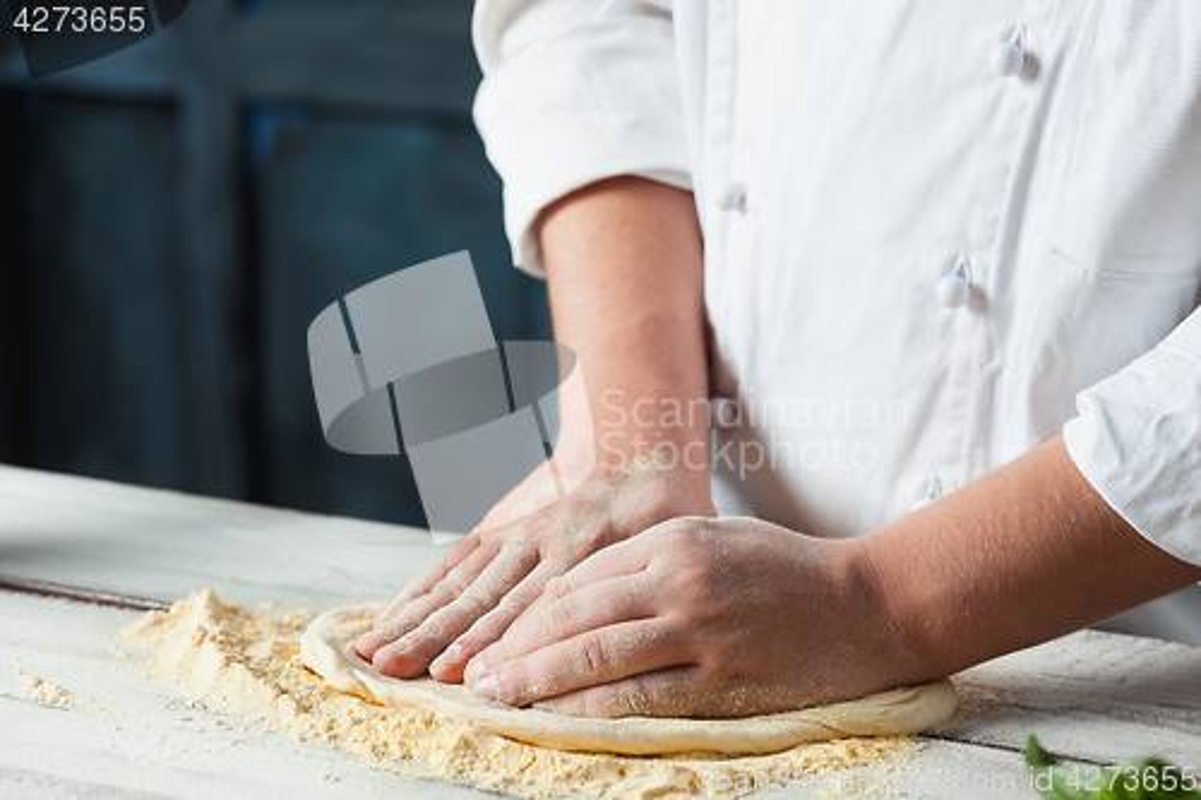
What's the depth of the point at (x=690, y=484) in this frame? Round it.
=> 81 cm
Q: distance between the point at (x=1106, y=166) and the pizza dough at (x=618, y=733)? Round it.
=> 33 cm
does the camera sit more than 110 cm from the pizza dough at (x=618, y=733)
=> nope
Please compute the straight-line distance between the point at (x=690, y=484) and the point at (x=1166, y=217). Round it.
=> 26 cm
